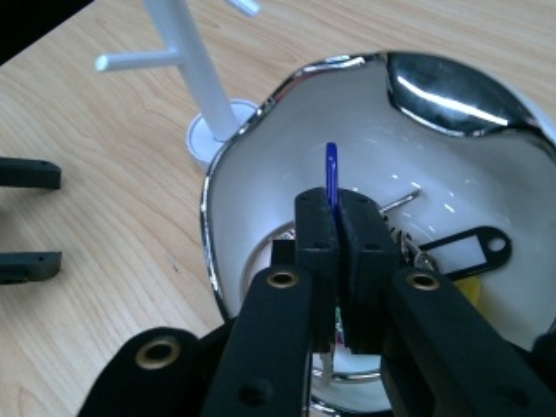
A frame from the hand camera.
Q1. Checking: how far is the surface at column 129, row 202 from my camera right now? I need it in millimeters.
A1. 272 mm.

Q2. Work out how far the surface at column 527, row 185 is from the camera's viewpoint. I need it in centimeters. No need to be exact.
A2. 13 cm.

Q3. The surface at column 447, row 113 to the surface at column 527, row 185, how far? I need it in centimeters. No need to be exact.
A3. 5 cm.

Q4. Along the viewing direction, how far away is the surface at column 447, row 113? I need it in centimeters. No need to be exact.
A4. 11 cm.

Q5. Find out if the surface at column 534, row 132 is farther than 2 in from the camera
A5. Yes.

